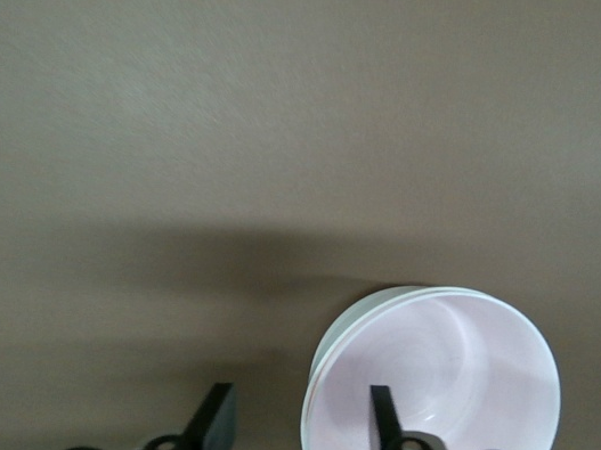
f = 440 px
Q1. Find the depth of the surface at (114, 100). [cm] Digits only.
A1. 19.4

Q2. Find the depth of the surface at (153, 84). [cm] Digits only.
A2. 19.5

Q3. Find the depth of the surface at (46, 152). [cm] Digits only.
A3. 19.3

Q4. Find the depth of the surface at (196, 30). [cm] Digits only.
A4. 19.4

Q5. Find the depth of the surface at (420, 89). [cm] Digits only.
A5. 21.1

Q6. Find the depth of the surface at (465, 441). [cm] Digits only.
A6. 21.6

